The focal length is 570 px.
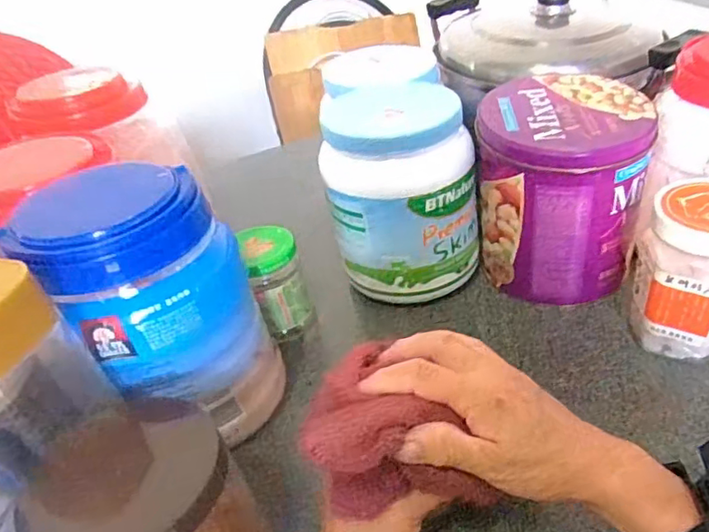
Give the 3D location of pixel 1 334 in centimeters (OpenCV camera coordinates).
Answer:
(-17.1, 3.6, 31.0)

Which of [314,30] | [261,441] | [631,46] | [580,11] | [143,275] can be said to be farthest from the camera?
[580,11]

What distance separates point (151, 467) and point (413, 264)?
0.26 meters

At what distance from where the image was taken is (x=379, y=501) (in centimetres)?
31.4

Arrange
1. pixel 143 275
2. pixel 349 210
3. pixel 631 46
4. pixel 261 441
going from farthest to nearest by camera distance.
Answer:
pixel 631 46, pixel 349 210, pixel 261 441, pixel 143 275

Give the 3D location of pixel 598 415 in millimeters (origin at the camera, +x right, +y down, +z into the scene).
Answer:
(191, 116, 411)

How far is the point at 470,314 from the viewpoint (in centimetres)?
53.1

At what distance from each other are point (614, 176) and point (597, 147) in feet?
0.09

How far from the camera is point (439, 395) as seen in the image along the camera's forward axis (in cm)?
30.1

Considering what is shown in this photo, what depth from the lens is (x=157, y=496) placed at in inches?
15.68

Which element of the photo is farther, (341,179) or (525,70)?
(525,70)

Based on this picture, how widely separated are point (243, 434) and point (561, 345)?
275mm

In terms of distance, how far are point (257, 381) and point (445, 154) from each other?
25.2cm

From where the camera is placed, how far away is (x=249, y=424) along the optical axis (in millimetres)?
447

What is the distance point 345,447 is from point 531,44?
519mm

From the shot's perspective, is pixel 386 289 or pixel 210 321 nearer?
pixel 210 321

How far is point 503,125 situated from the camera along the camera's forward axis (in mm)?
477

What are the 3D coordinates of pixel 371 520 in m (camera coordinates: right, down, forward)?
(0.009, 0.144, 0.310)

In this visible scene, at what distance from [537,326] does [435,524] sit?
21.2 cm

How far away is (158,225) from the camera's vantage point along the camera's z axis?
39.6 cm

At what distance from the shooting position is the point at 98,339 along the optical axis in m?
0.37

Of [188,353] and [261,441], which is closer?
[188,353]

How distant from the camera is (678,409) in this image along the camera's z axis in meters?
0.40
